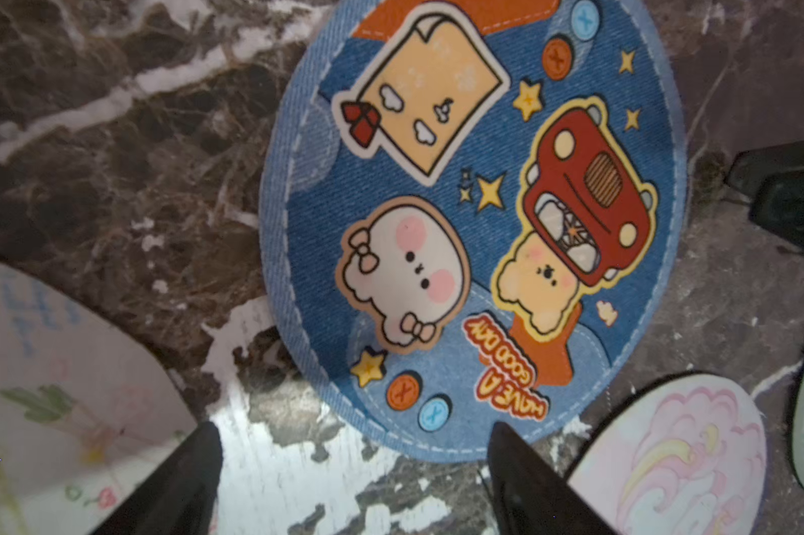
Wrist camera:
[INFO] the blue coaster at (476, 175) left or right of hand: right
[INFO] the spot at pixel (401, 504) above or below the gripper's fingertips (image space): below
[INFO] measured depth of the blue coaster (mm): 119
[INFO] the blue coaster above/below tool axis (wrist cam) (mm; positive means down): -55
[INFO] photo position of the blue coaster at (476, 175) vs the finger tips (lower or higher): higher
